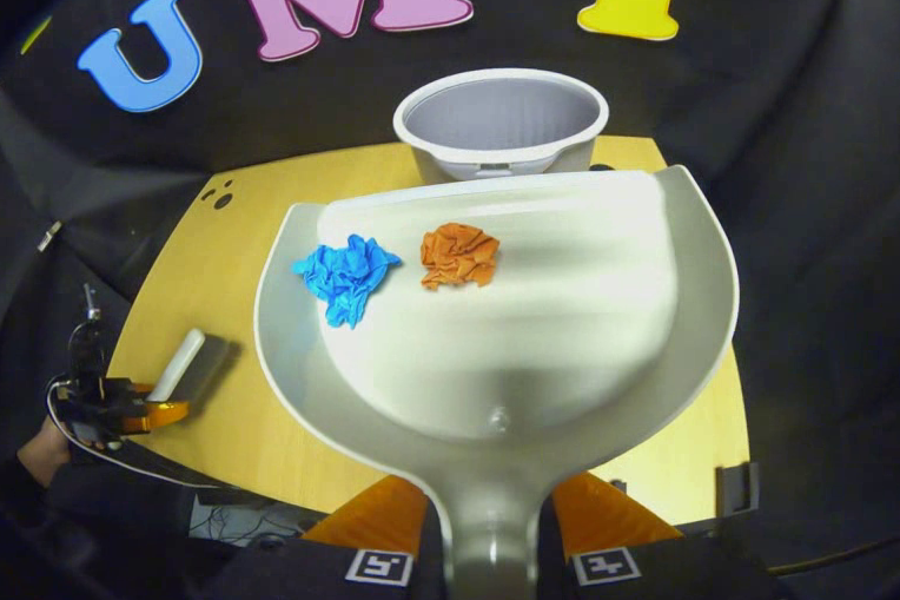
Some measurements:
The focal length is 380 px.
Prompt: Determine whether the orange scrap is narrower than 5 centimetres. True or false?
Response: true

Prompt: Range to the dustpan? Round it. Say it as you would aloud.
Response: fifteen centimetres

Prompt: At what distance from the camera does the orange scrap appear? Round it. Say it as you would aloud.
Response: seventeen centimetres

